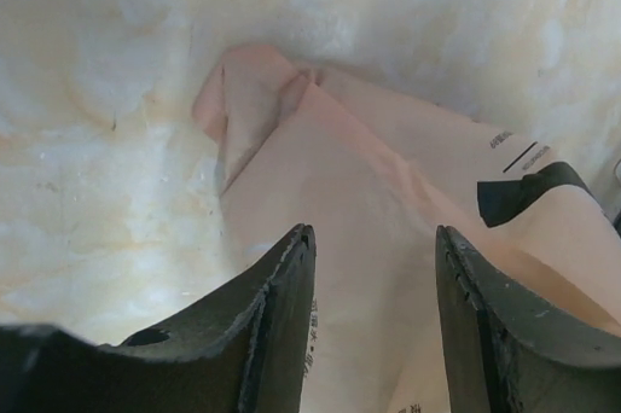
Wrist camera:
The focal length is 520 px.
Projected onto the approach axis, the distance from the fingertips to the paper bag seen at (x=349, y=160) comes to 0.033 metres.
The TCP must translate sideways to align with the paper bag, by 0.008 metres to the left.
